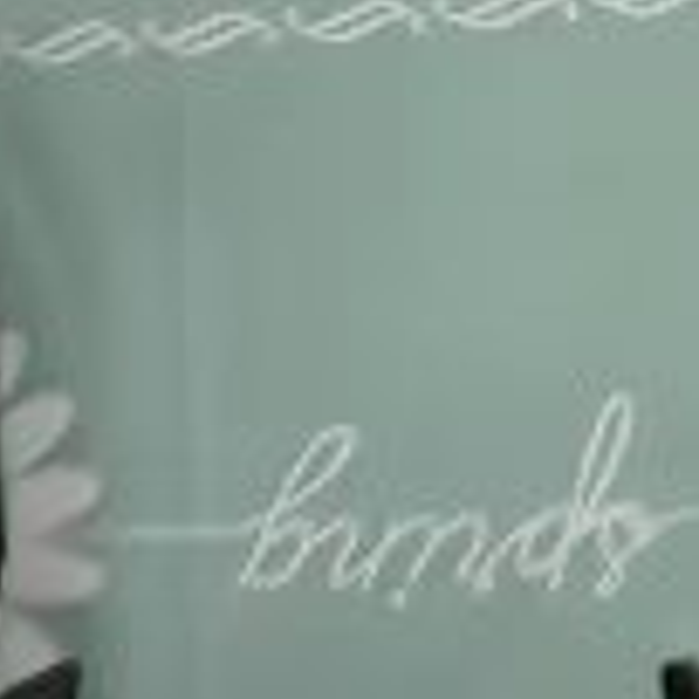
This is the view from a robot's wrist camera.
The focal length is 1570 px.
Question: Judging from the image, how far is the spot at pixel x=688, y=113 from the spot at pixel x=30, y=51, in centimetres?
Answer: 16.3

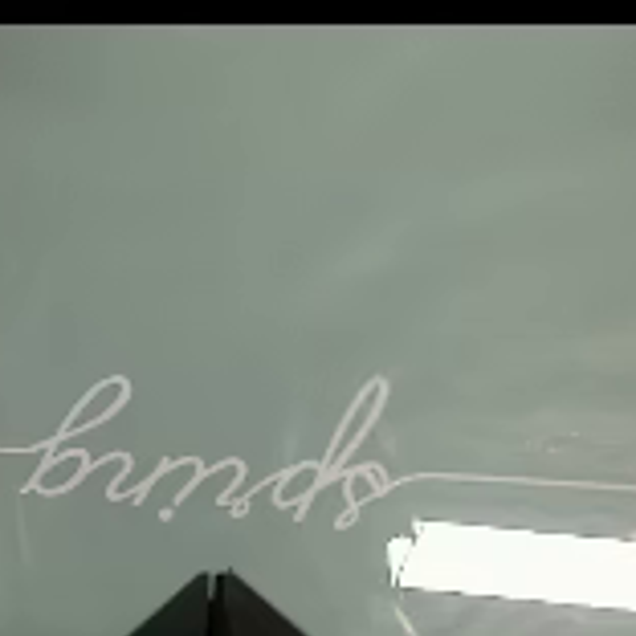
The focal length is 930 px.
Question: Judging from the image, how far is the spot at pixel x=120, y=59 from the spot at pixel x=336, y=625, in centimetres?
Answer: 17.5

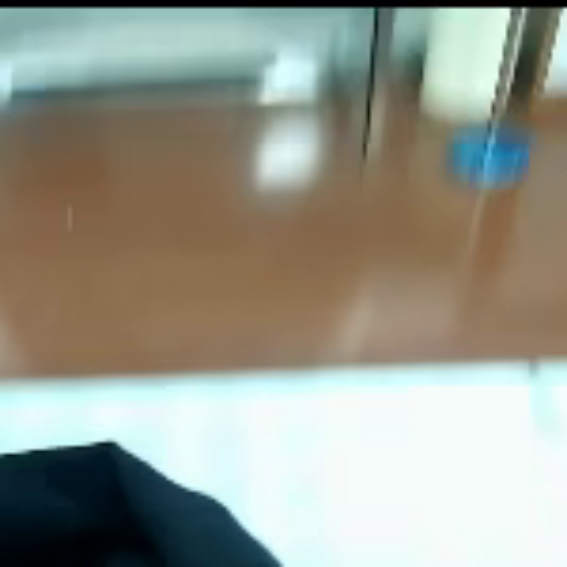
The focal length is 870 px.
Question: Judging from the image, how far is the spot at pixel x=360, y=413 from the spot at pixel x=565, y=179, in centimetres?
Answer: 48.3

